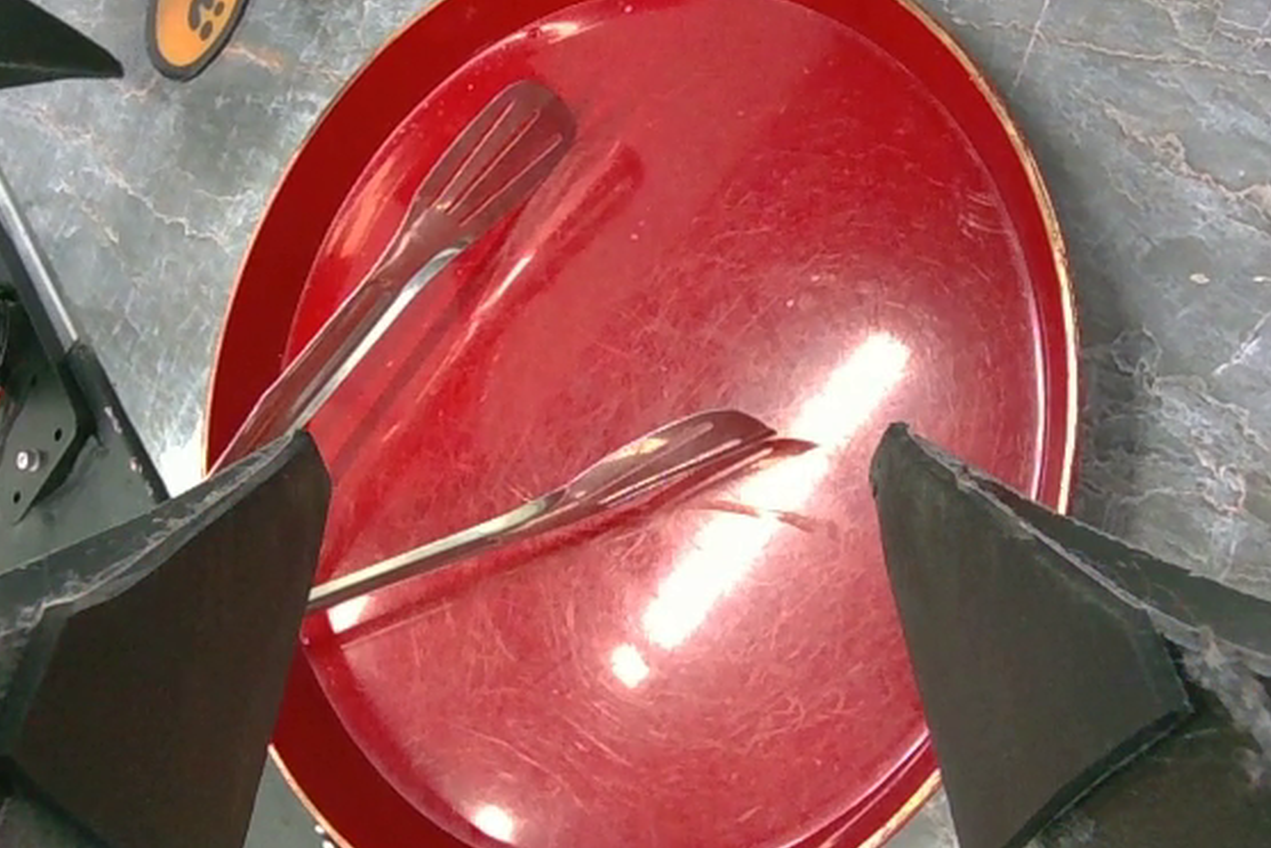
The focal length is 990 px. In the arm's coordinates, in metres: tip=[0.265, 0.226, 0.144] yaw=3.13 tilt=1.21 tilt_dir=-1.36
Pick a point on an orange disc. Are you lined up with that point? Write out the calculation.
Orange disc: at (197, 3)
Where the gripper would land if lowered straight down: (861, 518)
Offset right in the picture ≈ -0.307 m
Offset up in the picture ≈ 0.260 m
Picture right, in the arm's axes = (cos(yaw), sin(yaw)) = (cos(3.13), sin(3.13)) = (-1.000, 0.012)
Picture up, in the arm's axes = (-sin(yaw), cos(yaw)) = (-0.012, -1.000)
Move = offset right * picture right + offset up * picture up = -0.307 * (-1.000, 0.012) + 0.260 * (-0.012, -1.000) = (0.304, -0.264) m
Goal = tip + move = (0.265, 0.226) + (0.304, -0.264) = (0.569, -0.038) m
Distance to move = sqrt(0.304^2 + (-0.264)^2) = 0.403 m
Lined up (within 0.02 m)? 0.403 >= 0.02, so no
